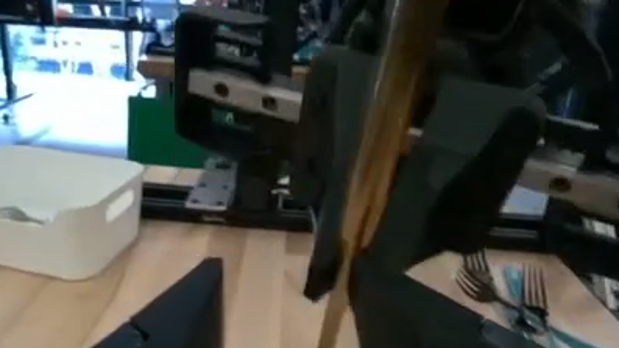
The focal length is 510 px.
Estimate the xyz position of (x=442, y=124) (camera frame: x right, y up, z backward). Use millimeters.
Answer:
(38, 15, -156)

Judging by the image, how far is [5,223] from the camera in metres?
0.446

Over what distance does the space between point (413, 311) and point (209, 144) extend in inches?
5.82

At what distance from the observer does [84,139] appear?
10.430 feet

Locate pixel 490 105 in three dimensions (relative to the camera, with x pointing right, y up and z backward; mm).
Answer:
(52, 20, -157)

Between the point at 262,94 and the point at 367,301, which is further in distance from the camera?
the point at 262,94

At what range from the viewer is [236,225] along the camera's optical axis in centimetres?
61.0

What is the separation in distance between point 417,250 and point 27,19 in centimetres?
398.5

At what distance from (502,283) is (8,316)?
483 mm

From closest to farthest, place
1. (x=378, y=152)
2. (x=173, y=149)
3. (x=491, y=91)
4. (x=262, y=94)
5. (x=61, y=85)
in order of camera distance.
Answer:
(x=378, y=152) < (x=491, y=91) < (x=262, y=94) < (x=173, y=149) < (x=61, y=85)

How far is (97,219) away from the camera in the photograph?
0.460m

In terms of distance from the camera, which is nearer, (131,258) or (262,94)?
(262,94)

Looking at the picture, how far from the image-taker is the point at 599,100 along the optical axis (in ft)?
0.581

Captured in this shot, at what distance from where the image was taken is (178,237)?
0.565 m

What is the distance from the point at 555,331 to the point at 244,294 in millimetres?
285

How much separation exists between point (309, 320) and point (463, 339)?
0.396 meters

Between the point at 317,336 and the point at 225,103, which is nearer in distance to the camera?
the point at 225,103

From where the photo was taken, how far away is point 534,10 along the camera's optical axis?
17.5 cm

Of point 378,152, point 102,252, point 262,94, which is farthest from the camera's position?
point 102,252

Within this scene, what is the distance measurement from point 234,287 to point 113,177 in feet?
0.638

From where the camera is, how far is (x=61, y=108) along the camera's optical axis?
3.674m

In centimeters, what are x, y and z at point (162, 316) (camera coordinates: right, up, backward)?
(-2.2, -2.1, -7.3)

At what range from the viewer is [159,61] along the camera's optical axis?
1.862 meters
